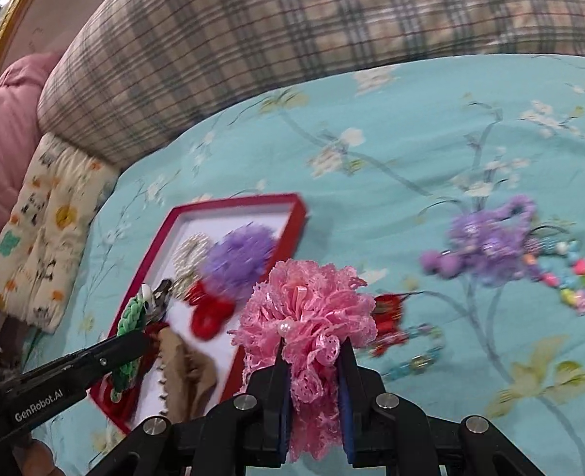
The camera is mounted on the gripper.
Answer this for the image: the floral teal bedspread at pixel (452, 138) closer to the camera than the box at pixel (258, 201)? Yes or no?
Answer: yes
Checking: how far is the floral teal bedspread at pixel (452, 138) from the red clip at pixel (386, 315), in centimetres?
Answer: 19.0
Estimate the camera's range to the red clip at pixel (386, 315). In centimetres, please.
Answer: 20.8
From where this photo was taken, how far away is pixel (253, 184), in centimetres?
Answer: 37.0
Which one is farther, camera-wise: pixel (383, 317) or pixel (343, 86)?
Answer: pixel (343, 86)
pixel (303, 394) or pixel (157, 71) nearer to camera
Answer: pixel (303, 394)
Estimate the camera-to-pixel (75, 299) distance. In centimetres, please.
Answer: 46.6
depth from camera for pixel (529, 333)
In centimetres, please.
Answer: 13.7
